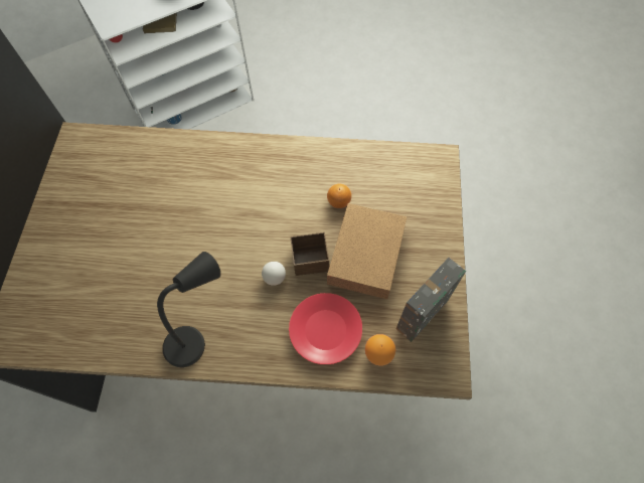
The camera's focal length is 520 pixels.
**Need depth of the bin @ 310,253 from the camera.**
1.50 m

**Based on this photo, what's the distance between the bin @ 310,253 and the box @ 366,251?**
0.17 m

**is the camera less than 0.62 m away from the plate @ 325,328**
nope

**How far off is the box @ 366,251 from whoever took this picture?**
1.43 m

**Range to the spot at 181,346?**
1.36 m

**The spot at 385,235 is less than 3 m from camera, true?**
yep

